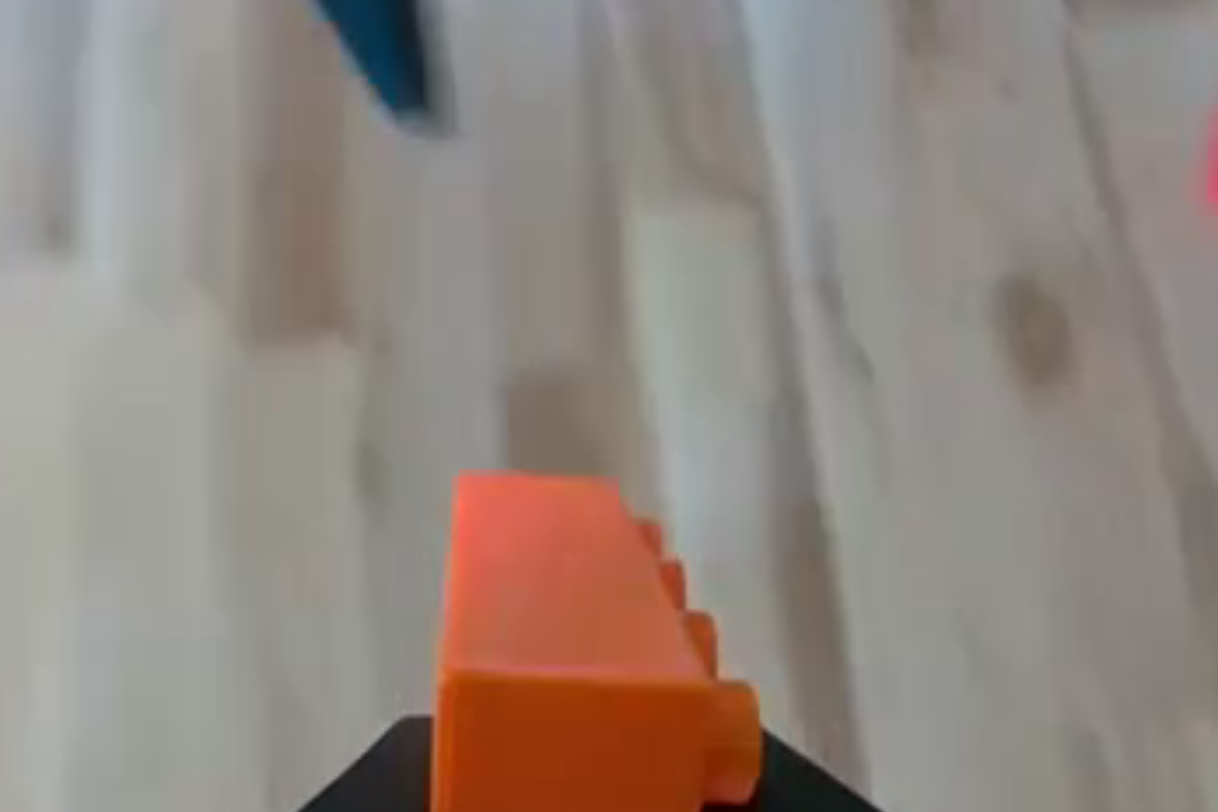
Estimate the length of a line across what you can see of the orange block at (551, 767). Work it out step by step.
Real size ≈ 2.3 cm
Edge pixels: (436, 761), (754, 780)
Size in pixels = √((754 - 436)² + (780 - 761)²) = 319 px
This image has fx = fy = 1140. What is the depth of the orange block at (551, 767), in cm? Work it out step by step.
Distance from the camera = focal length · real size / size in pixels = 1140 · 2.3 / 319 = 8.2 cm
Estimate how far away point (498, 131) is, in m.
0.353
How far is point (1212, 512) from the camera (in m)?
0.290
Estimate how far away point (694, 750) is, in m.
0.079
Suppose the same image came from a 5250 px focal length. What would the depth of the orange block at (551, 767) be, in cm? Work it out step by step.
Distance from the camera = focal length · real size / size in pixels = 5250 · 2.3 / 319 = 37.9 cm
